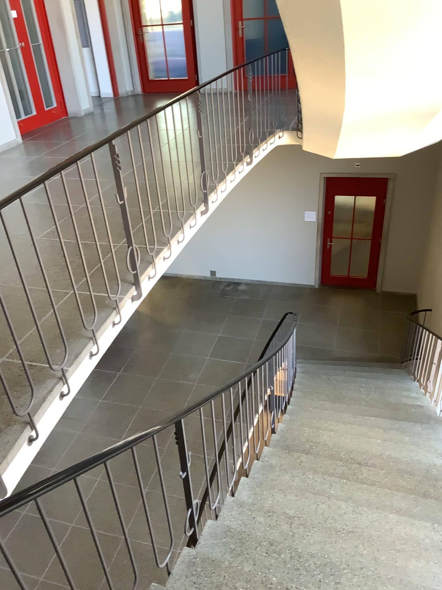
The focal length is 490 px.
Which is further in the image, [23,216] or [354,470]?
[354,470]

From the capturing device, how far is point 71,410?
8.23 feet

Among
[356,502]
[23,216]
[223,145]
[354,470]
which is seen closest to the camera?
[23,216]

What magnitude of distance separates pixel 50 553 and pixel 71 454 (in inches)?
30.6

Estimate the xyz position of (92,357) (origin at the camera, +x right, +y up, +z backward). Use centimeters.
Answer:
(-70, -37, -267)

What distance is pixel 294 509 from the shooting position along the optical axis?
10.0 feet

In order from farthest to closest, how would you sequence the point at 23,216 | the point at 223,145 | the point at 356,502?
the point at 223,145
the point at 356,502
the point at 23,216

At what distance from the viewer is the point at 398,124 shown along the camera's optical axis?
4.23 meters

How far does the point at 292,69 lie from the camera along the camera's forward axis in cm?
351

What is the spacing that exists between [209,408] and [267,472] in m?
1.19

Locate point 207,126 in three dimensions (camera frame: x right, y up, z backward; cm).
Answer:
(-11, 144, -437)

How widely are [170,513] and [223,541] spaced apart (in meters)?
0.50

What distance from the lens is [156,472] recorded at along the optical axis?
6.83 feet

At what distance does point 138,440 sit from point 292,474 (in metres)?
1.99

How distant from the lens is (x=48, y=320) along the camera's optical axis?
8.25ft

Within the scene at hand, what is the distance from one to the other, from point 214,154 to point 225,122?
1.20 feet

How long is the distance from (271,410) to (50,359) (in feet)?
7.32

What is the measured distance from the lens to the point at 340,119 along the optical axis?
4.13 metres

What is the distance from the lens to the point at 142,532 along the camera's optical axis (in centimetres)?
202

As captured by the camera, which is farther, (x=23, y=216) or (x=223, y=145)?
(x=223, y=145)

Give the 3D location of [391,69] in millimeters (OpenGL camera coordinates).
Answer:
(1090, 1395, -3115)

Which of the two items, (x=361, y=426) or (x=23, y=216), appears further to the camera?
(x=361, y=426)

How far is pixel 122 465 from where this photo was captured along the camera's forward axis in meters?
1.81
